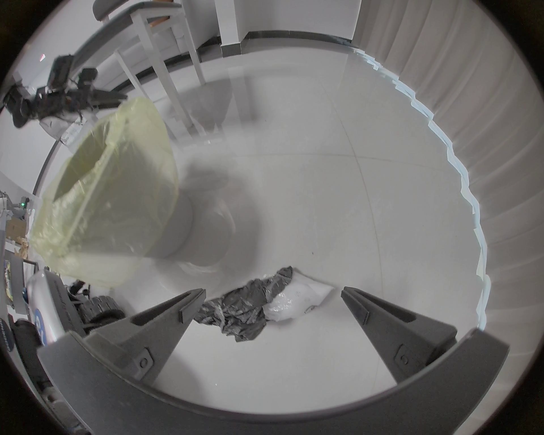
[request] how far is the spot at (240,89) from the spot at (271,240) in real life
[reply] Approx. 64.0 cm
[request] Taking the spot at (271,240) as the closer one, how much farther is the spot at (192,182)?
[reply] Approx. 4.8 cm
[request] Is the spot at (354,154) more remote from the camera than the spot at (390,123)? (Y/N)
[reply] N
